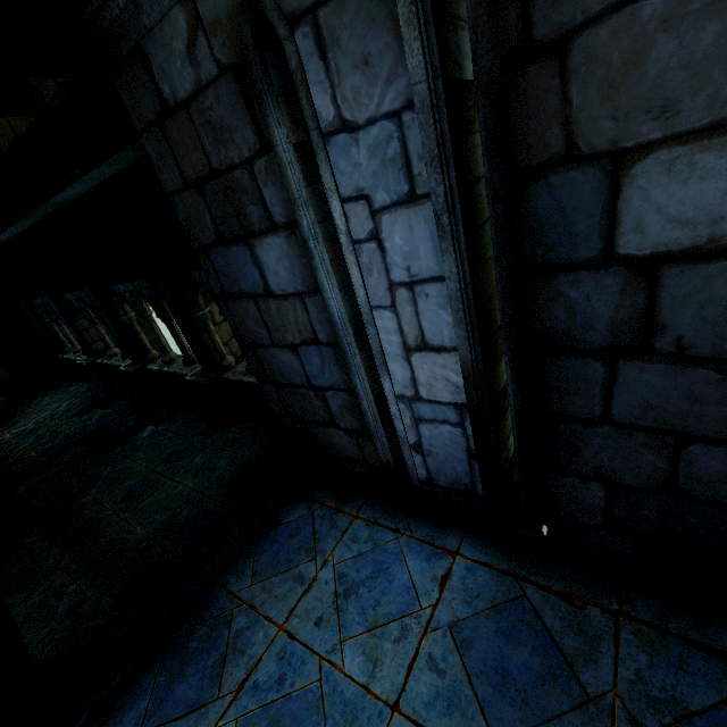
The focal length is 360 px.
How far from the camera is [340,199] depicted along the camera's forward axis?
2158mm

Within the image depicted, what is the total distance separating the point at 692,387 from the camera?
171 cm

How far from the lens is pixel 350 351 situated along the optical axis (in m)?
2.82

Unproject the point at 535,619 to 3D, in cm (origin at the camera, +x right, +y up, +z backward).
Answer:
(113, -168, -238)

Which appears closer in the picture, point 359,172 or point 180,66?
point 359,172

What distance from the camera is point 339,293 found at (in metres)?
2.61

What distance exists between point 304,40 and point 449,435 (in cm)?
252

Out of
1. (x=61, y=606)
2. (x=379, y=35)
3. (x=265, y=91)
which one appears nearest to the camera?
(x=379, y=35)

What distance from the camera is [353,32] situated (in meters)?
1.67

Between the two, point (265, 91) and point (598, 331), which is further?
point (265, 91)

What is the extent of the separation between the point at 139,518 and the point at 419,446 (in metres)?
5.13

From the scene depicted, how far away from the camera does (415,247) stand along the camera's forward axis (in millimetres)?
2078

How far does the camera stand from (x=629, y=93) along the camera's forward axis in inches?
51.8

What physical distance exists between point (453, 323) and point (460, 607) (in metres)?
2.01

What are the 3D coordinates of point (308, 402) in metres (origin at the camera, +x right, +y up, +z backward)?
(-0.53, -0.38, -3.53)

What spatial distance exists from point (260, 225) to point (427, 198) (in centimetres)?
130

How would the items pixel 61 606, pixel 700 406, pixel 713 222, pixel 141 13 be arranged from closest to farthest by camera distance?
pixel 713 222 < pixel 700 406 < pixel 141 13 < pixel 61 606

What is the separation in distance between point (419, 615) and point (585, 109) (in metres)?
3.05

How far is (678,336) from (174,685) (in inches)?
152

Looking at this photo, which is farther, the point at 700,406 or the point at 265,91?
the point at 265,91

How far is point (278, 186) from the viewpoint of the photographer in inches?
92.7

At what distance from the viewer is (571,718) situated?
1955 mm

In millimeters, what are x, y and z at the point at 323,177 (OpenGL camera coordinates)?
(-237, 1090, -2133)
